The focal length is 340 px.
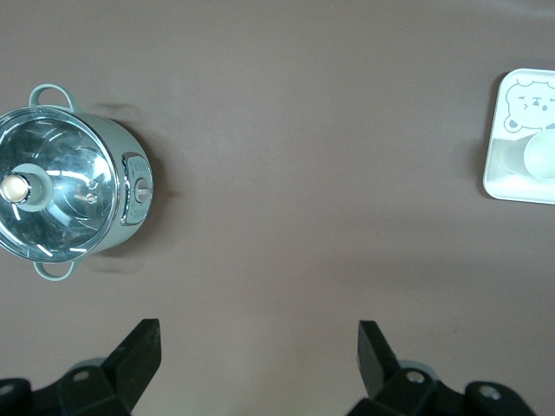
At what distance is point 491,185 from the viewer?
583 millimetres

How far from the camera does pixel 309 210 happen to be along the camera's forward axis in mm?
623

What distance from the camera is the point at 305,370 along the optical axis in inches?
26.13

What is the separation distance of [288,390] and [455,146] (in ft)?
1.850

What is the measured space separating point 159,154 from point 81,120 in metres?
0.151

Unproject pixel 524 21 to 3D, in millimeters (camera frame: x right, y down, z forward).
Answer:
(407, -318, 558)

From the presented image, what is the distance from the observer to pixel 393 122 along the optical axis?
593 millimetres

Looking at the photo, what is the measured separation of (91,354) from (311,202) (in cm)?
55.3

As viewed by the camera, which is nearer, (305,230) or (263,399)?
(305,230)

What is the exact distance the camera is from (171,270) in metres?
0.657

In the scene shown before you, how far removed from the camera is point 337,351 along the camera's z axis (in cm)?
65.4

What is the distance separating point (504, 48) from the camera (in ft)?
1.855

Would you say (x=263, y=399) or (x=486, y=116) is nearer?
(x=486, y=116)

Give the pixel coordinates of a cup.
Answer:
(543,156)

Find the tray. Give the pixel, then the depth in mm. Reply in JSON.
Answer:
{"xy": [500, 178], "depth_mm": 580}

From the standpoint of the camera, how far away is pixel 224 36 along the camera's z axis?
59.5cm

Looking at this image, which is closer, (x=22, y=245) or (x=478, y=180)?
(x=22, y=245)

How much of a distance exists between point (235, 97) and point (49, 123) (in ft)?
0.984

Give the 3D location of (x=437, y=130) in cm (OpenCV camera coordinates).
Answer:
(27.7, -14.4, 59.0)
